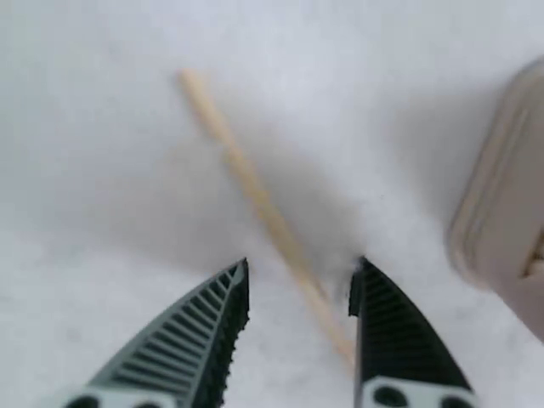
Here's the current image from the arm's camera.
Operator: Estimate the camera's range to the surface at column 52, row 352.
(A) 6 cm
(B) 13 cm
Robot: B
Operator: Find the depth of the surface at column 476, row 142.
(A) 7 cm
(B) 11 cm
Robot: B
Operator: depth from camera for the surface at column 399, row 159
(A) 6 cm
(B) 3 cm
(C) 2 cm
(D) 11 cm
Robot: D
